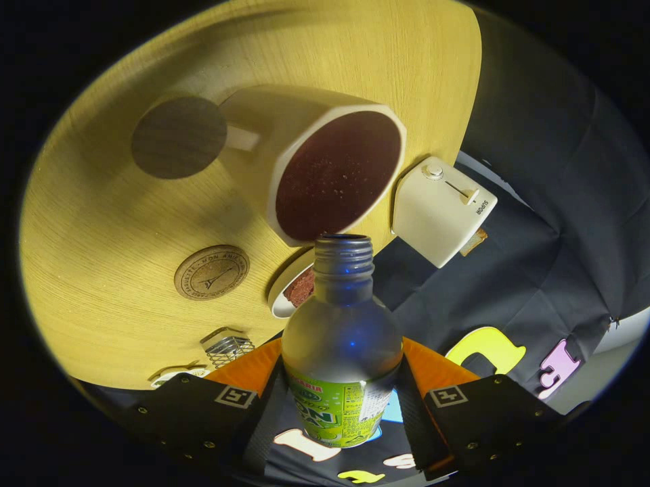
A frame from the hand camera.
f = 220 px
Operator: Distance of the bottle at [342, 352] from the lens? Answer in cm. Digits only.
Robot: 8.3
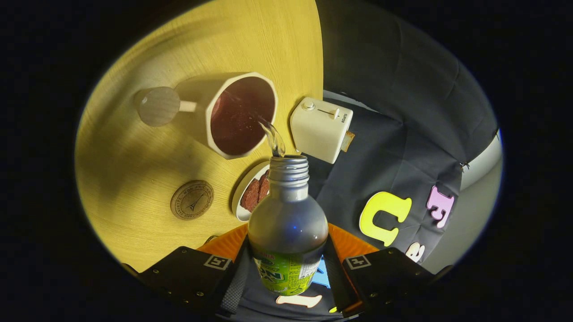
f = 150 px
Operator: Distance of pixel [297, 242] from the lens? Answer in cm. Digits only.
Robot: 8.5
